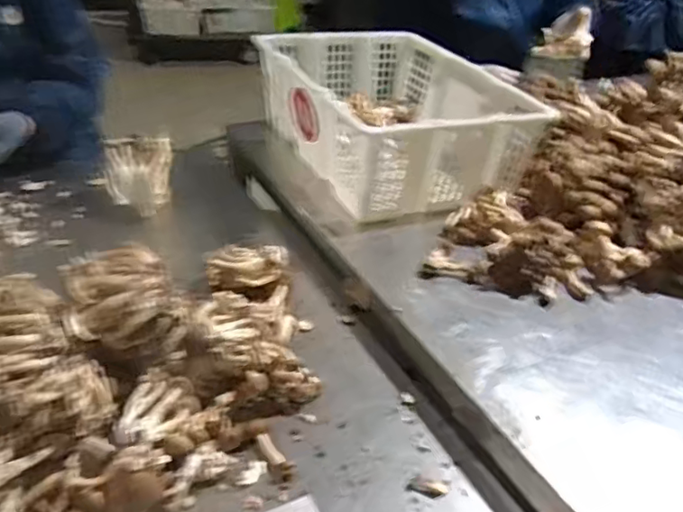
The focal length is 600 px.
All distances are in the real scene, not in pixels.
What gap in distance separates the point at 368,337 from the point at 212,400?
0.217 metres

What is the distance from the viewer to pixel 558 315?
759mm

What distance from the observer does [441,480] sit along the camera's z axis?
60.4 centimetres

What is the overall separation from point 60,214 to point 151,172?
0.172 m

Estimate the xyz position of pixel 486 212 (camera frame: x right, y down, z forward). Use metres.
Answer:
(0.223, -0.067, 0.908)

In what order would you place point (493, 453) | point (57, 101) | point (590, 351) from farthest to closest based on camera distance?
point (57, 101), point (590, 351), point (493, 453)

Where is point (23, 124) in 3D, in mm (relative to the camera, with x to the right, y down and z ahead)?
(-499, -206, 949)

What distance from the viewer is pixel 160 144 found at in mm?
932

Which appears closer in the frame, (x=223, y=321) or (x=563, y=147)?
(x=223, y=321)

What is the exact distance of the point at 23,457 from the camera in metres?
0.504

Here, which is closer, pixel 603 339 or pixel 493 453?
pixel 493 453

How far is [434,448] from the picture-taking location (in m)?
0.639

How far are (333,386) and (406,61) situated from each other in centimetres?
75.8

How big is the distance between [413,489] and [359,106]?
0.762 m

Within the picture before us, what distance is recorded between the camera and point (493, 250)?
809 millimetres

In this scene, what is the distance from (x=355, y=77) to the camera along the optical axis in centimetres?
120.4

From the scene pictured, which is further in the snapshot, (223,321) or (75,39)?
(75,39)

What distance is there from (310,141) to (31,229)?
1.460 feet

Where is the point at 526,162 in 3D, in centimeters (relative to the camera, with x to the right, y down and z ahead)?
(30.1, -15.2, 96.0)

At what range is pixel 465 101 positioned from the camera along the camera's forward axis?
108.0cm

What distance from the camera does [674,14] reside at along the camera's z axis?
1.594m

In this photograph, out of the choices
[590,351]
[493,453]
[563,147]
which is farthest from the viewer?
[563,147]

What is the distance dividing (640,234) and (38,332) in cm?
81.1
